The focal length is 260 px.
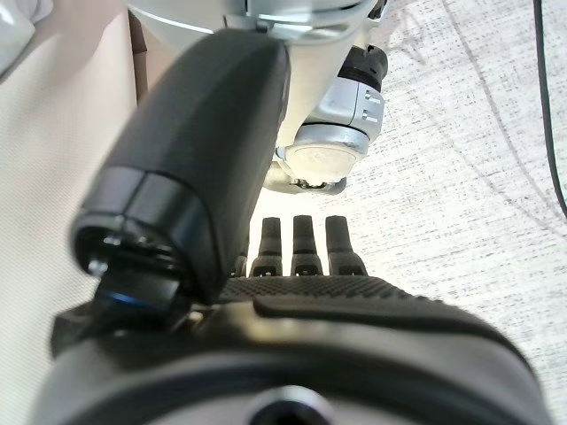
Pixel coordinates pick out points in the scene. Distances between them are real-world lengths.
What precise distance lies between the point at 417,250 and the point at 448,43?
43.0 centimetres

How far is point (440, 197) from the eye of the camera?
559 millimetres

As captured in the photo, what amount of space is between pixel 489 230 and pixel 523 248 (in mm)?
68

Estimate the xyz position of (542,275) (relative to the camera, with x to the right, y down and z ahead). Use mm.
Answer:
(547, 126, 513)

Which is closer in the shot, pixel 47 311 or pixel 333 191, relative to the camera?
pixel 47 311

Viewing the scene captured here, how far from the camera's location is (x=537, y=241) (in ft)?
1.694

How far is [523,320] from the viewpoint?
519 mm

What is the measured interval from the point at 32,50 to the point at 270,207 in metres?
0.480

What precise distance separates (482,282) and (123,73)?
75.1 centimetres

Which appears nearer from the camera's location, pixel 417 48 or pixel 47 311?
pixel 47 311

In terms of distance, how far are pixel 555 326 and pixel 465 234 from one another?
239mm

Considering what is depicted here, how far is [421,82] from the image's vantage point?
563 mm

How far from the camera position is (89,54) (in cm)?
36.4

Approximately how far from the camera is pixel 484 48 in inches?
20.94

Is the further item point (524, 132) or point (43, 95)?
point (524, 132)

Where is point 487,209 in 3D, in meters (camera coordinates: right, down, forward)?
(0.455, -0.004, 0.538)

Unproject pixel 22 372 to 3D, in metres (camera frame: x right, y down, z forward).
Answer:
(-0.232, 0.156, 0.256)

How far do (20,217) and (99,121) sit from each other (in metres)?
0.151

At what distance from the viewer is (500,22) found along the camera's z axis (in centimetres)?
52.2

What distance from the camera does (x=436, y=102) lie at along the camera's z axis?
558mm

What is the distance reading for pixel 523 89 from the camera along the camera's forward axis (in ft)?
1.709
